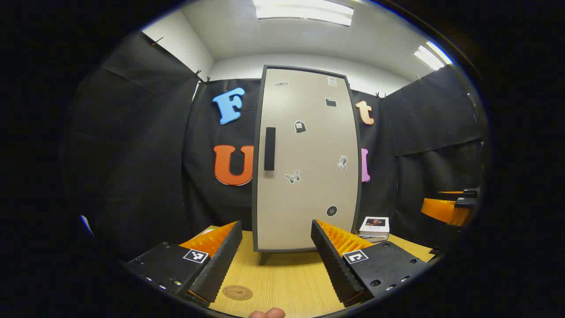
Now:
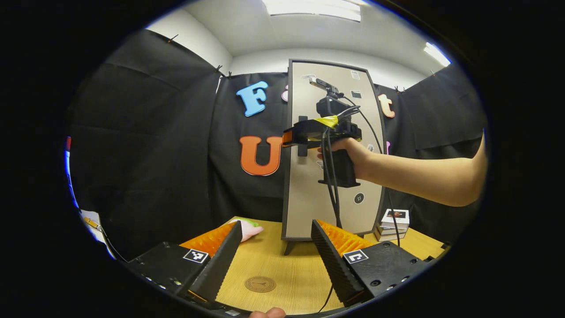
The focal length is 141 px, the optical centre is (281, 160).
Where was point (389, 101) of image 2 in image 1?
[369, 108]
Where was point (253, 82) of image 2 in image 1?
[230, 88]
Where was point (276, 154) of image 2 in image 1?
[250, 164]
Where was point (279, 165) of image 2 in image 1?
[253, 175]
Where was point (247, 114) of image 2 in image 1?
[222, 121]
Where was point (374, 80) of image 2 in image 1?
[353, 87]
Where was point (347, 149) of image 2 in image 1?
moved
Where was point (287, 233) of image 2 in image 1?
[259, 245]
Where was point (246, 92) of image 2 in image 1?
[222, 99]
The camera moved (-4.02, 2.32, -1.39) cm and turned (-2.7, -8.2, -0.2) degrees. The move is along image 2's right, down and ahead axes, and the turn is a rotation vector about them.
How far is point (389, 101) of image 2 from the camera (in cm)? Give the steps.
Same point in image 1: (369, 108)
Lens distortion: too large to triangulate
Estimated depth ≈ 87.4 cm
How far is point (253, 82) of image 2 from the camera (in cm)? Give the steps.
Same point in image 1: (230, 88)
Lens distortion: too large to triangulate
Estimated depth ≈ 96.0 cm
